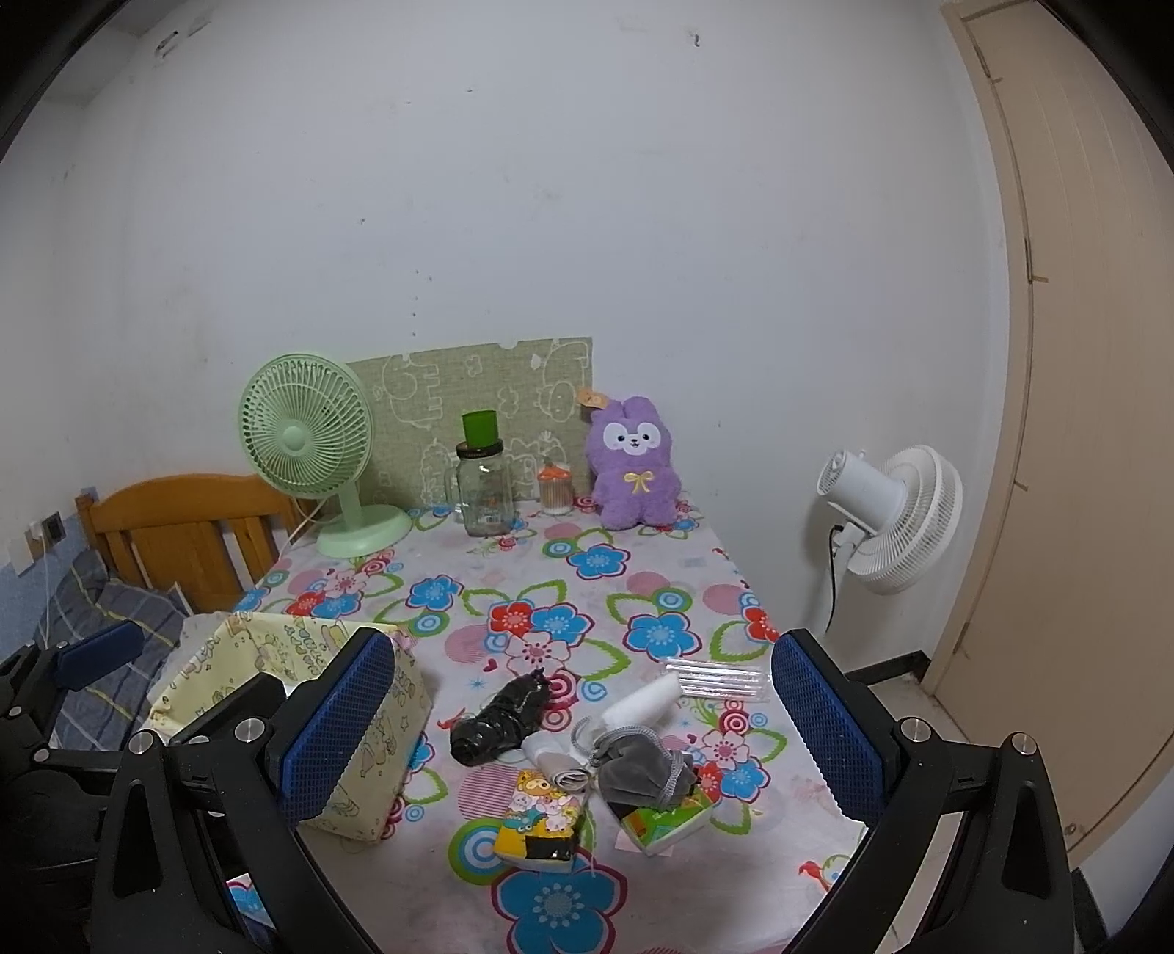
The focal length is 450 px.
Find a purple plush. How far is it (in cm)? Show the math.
Location: (629, 442)
Endpoints: (594, 470), (670, 457)
Size in pixels = √((670 - 594)² + (470 - 457)²) = 77 px
Real size ≈ 12.1 cm
Distance from the camera = focal length · real size / size in pixels = 450 · 12.1 / 77 = 70.7 cm
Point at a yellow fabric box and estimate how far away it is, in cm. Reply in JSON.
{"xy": [287, 647], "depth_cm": 34.0}
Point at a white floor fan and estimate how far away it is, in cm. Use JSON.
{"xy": [902, 508], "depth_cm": 64.6}
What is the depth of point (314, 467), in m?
0.547
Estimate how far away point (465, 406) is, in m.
0.754
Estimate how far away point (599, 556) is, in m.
0.615
